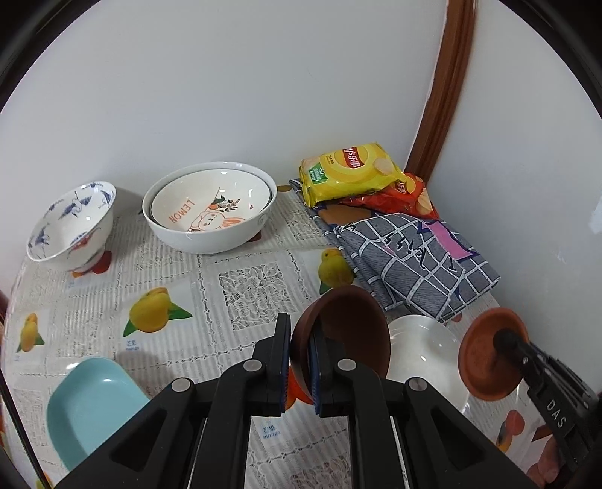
> How far off is the dark brown bowl at (350, 331) from whoever took this picture in centimetres? Reply in plain English.
The range from the camera to the dark brown bowl at (350, 331) is 13.7 centimeters.
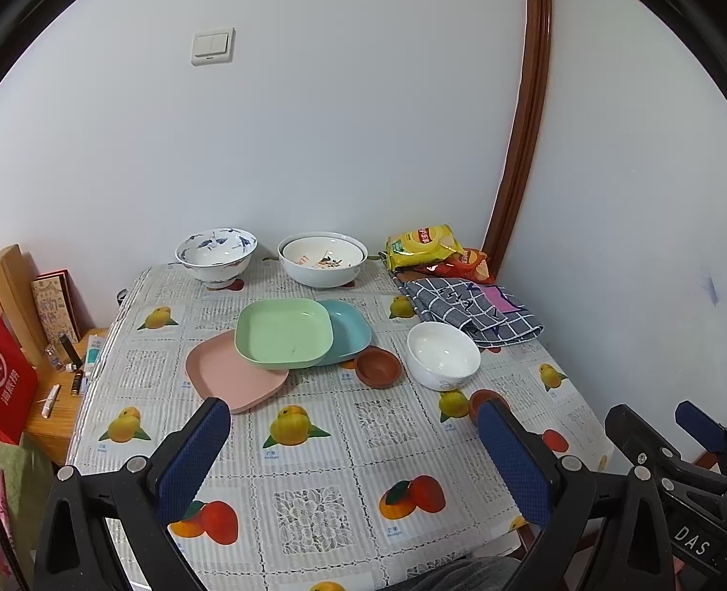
> How far off is the folded checked cloth at (476, 309) from whoever took this picture in centimetres? Reply in plain English.
The range from the camera to the folded checked cloth at (476, 309) is 60.1 centimeters.
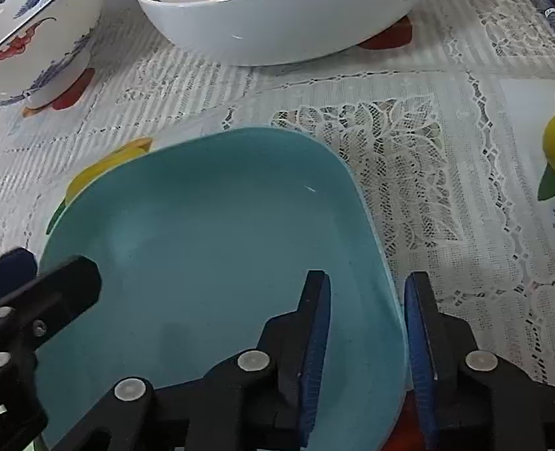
> How far off is the teal rounded-square plate at (201, 259) from whoever took this picture in centimetres? Reply in plain English.
The range from the camera to the teal rounded-square plate at (201, 259) is 17.0 centimeters.
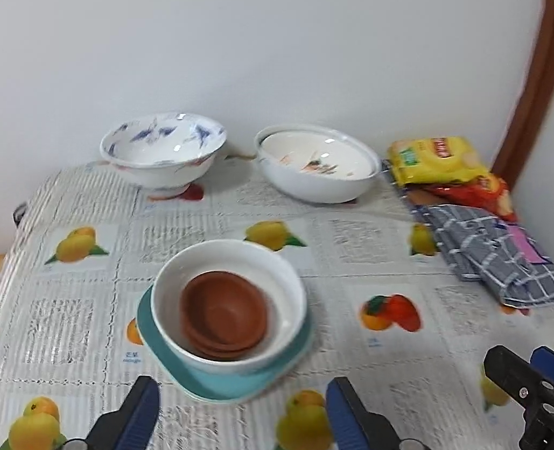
> How far off is the wide white bowl at (315, 161) from whoever took this picture in centimetres? Reply in plain English.
The range from the camera to the wide white bowl at (315, 161) is 58.3 centimeters.
